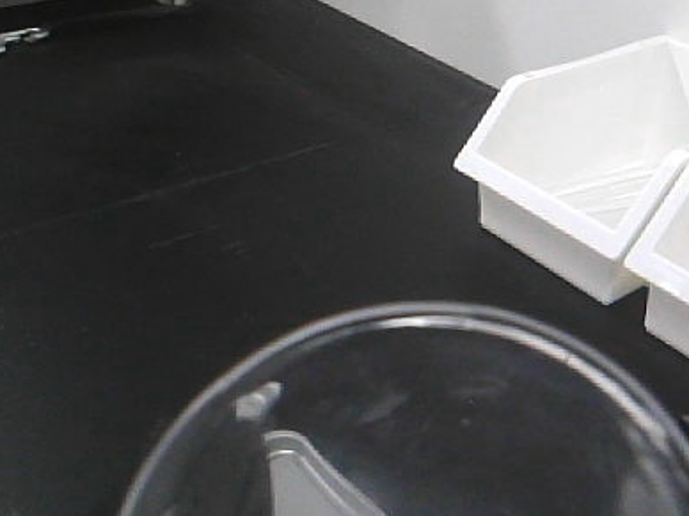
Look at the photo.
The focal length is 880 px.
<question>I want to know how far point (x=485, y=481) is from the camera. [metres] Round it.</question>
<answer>0.12 metres or so.</answer>
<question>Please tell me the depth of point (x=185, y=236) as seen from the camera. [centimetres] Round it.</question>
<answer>About 67 centimetres.</answer>
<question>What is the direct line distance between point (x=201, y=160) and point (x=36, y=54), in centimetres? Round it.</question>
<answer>About 30 centimetres, straight-line.</answer>
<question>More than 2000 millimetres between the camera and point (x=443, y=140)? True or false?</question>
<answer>false</answer>
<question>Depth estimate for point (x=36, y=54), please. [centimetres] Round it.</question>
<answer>That's 96 centimetres.</answer>
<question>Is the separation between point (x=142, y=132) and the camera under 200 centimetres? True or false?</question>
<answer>true</answer>
